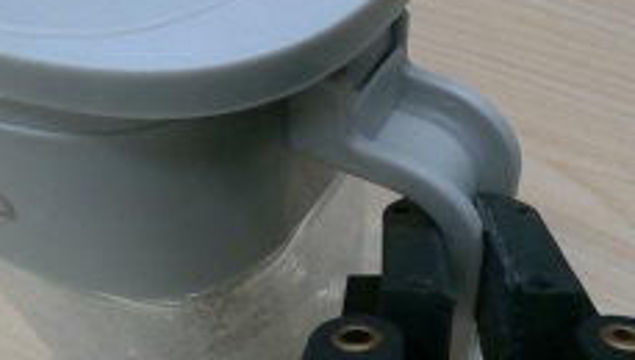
(1) The spot at (450, 70) is further than the spot at (103, 195) by how much?
(A) 50 mm
(B) 158 mm
(C) 89 mm
Solution: B
(2) What's the depth to the spot at (508, 239)?
(A) 328 mm
(B) 167 mm
(C) 85 mm
(D) 44 mm
Solution: C
(3) Depth estimate for the spot at (45, 344), please.
(A) 292 mm
(B) 166 mm
(C) 53 mm
(D) 94 mm
Solution: B
(4) How far do you reckon the spot at (506, 209) is from the spot at (605, 275)?
(A) 179 mm
(B) 104 mm
Solution: B
(5) distance from the spot at (45, 344) to the spot at (561, 344)?
(A) 83 mm
(B) 139 mm
Solution: B
(6) As seen in the photo, which lies farther from the camera: the spot at (605, 275) or the spot at (506, 209)?
(A) the spot at (605, 275)
(B) the spot at (506, 209)
Solution: A
